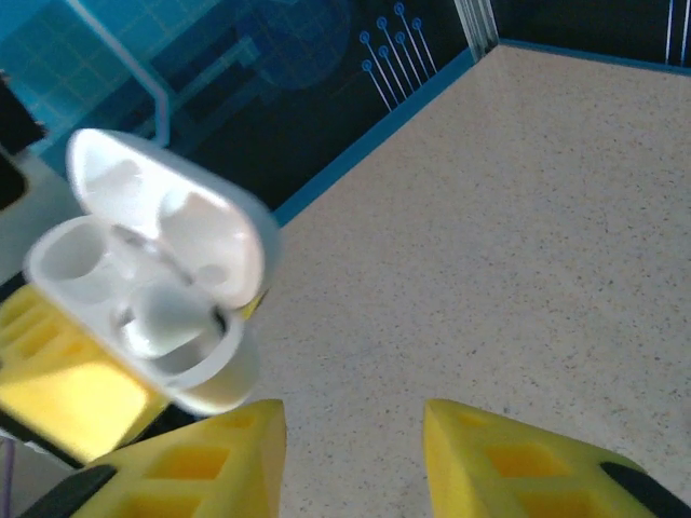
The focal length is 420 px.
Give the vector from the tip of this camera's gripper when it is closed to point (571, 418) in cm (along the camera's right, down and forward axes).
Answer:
(18.3, 9.2, 25.1)

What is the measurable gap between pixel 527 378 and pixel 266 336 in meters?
0.34

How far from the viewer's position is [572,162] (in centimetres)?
49.5

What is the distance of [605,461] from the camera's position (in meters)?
0.06

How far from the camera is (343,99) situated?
0.72 metres

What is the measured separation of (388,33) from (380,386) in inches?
22.47

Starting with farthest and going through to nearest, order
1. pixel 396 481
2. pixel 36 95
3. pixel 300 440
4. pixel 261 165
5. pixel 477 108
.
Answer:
pixel 261 165
pixel 477 108
pixel 36 95
pixel 300 440
pixel 396 481

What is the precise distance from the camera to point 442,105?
0.69m

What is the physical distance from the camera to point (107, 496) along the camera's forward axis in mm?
56

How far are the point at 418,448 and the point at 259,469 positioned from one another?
1.172ft

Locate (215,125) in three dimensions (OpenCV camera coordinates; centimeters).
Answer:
(-20.4, -21.3, 65.2)

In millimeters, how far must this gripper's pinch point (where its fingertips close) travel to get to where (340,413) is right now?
380

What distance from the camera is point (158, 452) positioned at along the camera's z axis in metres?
0.07

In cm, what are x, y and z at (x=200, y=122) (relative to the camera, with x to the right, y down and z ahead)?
(-22.3, -21.4, 64.0)

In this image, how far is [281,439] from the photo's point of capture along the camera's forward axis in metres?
0.09

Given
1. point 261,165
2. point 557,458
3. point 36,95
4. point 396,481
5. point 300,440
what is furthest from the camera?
point 261,165

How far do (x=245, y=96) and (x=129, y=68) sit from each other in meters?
0.16

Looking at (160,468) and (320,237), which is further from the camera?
(320,237)

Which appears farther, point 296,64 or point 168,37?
point 296,64

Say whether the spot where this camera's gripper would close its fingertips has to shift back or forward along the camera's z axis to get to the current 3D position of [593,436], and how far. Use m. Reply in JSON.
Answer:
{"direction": "forward", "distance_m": 0.236}

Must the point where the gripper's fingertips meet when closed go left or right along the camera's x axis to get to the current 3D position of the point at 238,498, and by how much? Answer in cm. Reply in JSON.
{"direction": "left", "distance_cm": 1.7}

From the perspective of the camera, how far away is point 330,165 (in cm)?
76.1

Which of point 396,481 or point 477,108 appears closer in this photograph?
point 396,481

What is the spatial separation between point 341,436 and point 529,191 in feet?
1.15

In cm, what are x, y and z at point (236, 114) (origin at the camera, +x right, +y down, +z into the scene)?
(-17.2, -23.2, 65.7)

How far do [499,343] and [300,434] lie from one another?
232 millimetres

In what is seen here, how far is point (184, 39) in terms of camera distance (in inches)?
22.73
